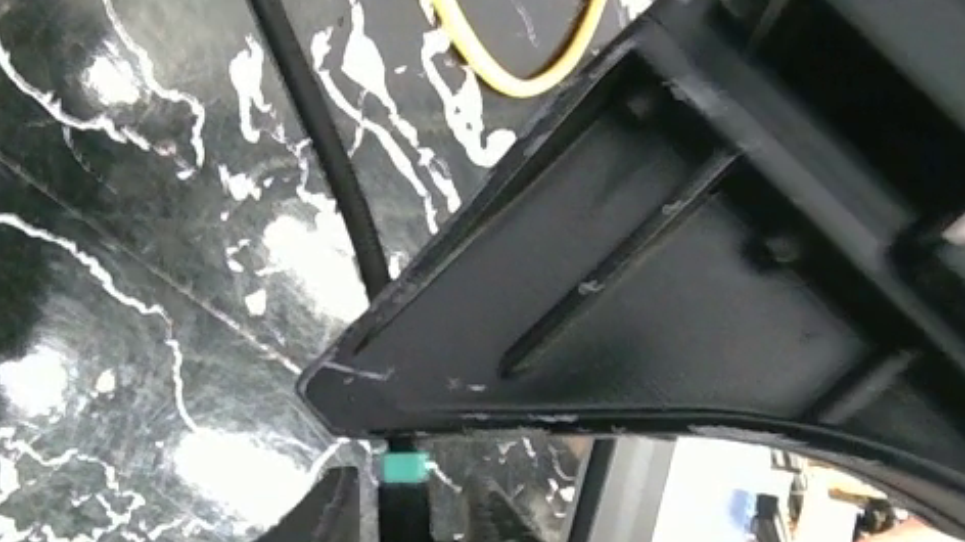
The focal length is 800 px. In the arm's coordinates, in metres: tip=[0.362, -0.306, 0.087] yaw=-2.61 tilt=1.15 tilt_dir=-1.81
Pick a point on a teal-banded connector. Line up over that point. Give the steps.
Teal-banded connector: pixel (405, 491)
Where the gripper would land: (154, 444)
Error right in the picture ≈ -0.007 m (measured parallel to the ground, though from here the point appears right of the landing spot)
Error up in the picture ≈ 0.003 m
Picture right, in the arm's axes = (cos(yaw), sin(yaw)) = (cos(-2.61), sin(-2.61)) = (-0.862, -0.507)
Picture up, in the arm's axes = (-sin(yaw), cos(yaw)) = (0.507, -0.862)
Move = error right · picture right + error up · picture up = -0.007 · (-0.862, -0.507) + 0.003 · (0.507, -0.862) = (0.008, 0.001) m
Target = tip + move = (0.362, -0.306) + (0.008, 0.001) = (0.370, -0.305) m
Distance to move = √(0.008² + 0.001²) = 0.008 m
Already lined up (within 0.02 m)? 0.008 < 0.02, so yes
